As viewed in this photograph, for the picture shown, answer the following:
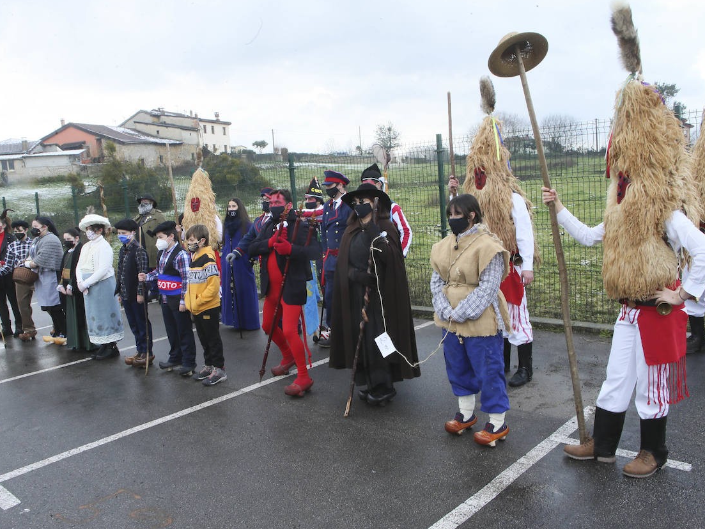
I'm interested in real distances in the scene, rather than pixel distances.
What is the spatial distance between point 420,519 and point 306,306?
3786mm

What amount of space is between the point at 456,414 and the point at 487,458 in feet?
1.84

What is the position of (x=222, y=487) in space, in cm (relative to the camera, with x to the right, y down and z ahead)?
(-91, 155, 395)

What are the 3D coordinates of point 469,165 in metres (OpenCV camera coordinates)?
(1.18, -1.00, 5.78)

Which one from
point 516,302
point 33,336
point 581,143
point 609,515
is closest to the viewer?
point 609,515

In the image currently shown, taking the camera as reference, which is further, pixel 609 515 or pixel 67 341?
pixel 67 341

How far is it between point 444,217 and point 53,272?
5.97 metres

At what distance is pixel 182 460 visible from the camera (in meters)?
4.41

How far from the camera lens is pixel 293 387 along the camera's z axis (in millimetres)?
5578

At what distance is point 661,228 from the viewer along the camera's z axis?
363 centimetres

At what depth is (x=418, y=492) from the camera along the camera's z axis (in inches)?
149

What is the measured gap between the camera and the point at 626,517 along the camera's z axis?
337 cm

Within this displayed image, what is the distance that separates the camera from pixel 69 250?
7.82 m

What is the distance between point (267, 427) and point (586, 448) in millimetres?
2506

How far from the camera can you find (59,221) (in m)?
18.7

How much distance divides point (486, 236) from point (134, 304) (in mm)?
4723

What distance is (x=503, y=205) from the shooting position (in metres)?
5.49

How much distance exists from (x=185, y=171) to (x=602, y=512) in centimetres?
1839

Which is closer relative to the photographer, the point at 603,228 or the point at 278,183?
the point at 603,228

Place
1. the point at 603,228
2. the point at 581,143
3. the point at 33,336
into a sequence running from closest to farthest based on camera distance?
the point at 603,228, the point at 581,143, the point at 33,336

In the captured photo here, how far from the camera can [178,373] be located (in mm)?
6508

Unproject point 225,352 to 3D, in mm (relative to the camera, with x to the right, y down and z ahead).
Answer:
(-1635, 1124, 7280)

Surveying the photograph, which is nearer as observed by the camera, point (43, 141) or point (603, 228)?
point (603, 228)
